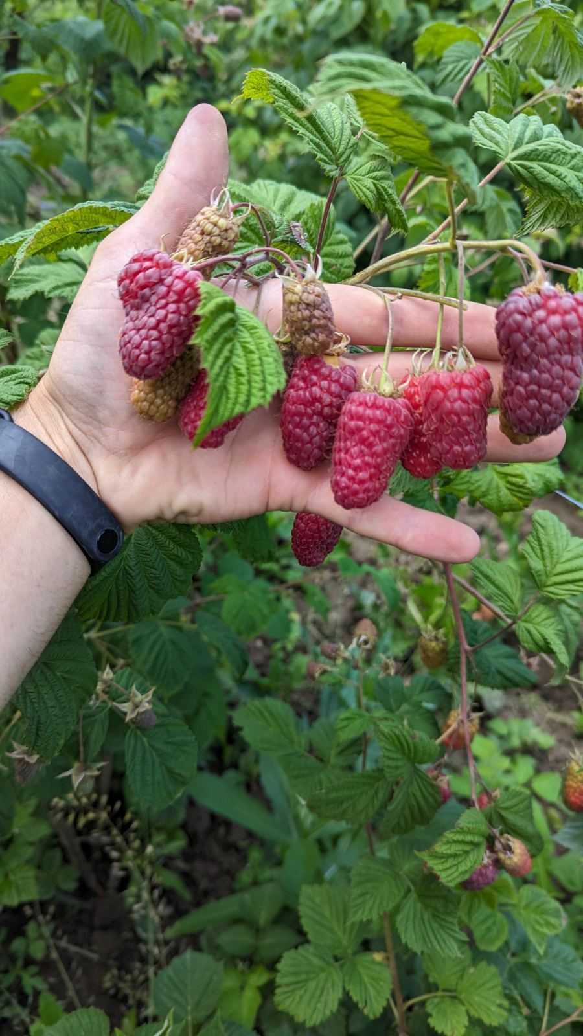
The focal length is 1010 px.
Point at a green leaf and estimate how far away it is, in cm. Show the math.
Position in the image: (234, 359)
Endpoints: (218, 288), (241, 412)
Apparent span = √((241 − 218)² + (412 − 288)²) = 126 px
Real span ≈ 4.1 cm
Distance = focal length × real span ÷ apparent span = 1010 × 4.1 ÷ 126 = 32.9 cm
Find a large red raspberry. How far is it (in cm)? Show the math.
Position in the image: (156, 312)
Endpoints: (148, 379), (164, 252)
Apparent span = √((164 − 148)² + (379 − 252)²) = 128 px
Real span ≈ 4.6 cm
Distance = focal length × real span ÷ apparent span = 1010 × 4.6 ÷ 128 = 36.3 cm
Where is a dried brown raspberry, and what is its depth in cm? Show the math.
Position in the image: (308, 315)
Endpoints: (300, 281), (317, 355)
Apparent span = √((317 − 300)² + (355 − 281)²) = 76 px
Real span ≈ 2.8 cm
Distance = focal length × real span ÷ apparent span = 1010 × 2.8 ÷ 76 = 37.2 cm
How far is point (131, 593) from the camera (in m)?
0.448
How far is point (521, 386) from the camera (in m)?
0.357
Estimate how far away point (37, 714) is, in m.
0.428
